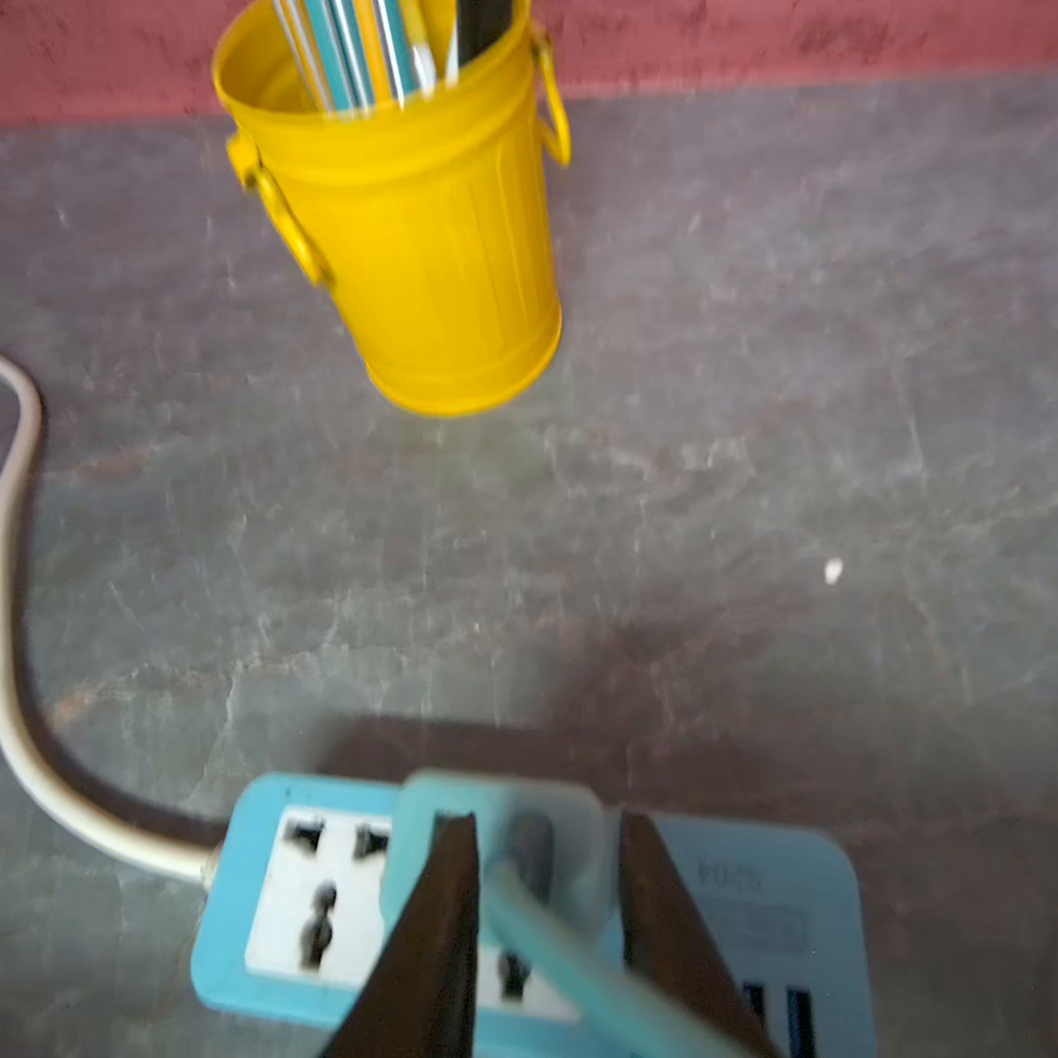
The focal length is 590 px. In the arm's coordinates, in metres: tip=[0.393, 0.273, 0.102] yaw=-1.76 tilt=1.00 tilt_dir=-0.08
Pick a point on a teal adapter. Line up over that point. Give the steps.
Teal adapter: pixel (502, 805)
Going straight down, the gripper lands at: (602, 871)
Gap right in the image ≈ -0.011 m
Gap up in the image ≈ 0.008 m
Image right, in the arm's axes = (cos(yaw), sin(yaw)) = (cos(-1.76), sin(-1.76)) = (-0.188, -0.982)
Image up, in the arm's axes = (-sin(yaw), cos(yaw)) = (0.982, -0.188)
Move = gap right · image right + gap up · image up = -0.011 · (-0.188, -0.982) + 0.008 · (0.982, -0.188) = (0.010, 0.009) m
Target = tip + move = (0.393, 0.273) + (0.010, 0.009) = (0.403, 0.282) m
Length of the move = √(0.010² + 0.009²) = 0.013 m
Lined up to begin with (within 0.02 m)? 0.013 < 0.02, so yes
